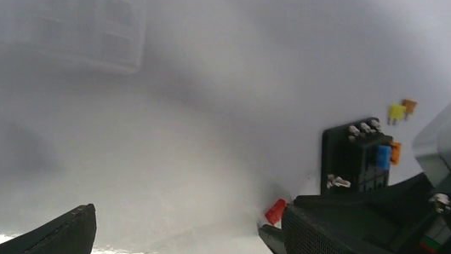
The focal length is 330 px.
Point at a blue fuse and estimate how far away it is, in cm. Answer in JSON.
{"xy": [384, 150], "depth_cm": 27.1}
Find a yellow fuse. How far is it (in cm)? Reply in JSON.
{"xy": [396, 111], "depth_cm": 31.0}
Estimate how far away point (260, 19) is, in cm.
21.2
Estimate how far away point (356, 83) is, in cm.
27.6
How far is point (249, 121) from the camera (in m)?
0.227
